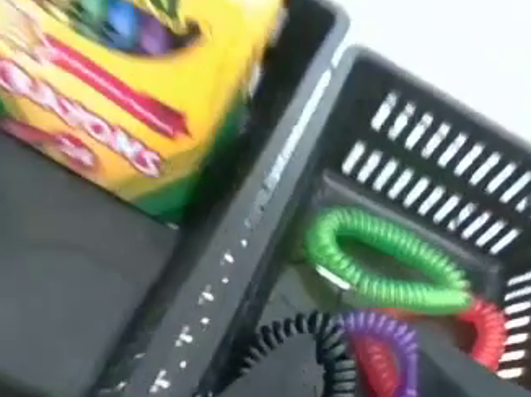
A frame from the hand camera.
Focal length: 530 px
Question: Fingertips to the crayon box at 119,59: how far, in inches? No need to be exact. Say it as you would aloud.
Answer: three inches

